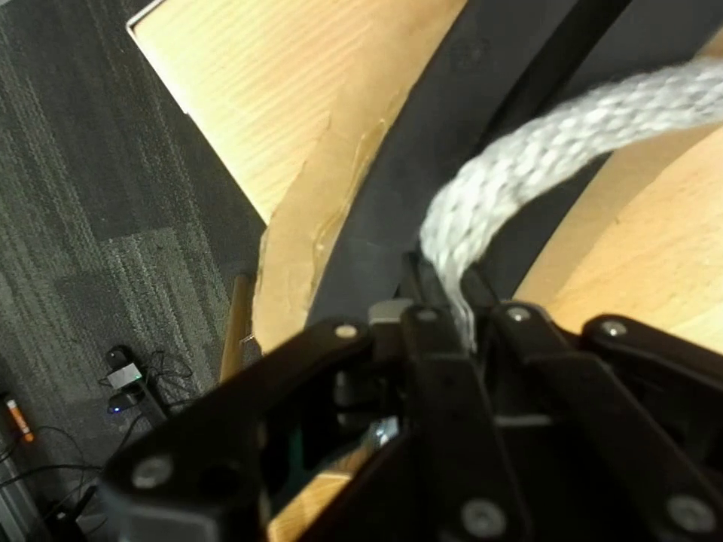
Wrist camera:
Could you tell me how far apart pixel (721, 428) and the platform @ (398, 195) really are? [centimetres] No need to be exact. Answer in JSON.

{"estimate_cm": 11}

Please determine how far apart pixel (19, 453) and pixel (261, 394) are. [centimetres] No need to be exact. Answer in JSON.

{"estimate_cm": 186}

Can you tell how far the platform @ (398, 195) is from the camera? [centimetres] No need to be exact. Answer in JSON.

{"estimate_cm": 18}

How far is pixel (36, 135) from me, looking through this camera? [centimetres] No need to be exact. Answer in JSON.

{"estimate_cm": 130}

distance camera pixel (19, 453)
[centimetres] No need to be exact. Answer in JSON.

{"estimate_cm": 159}

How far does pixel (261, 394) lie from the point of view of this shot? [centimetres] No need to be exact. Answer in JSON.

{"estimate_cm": 10}

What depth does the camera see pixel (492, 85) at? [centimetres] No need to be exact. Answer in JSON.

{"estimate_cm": 17}

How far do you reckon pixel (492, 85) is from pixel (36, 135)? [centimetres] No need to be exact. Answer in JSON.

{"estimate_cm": 141}

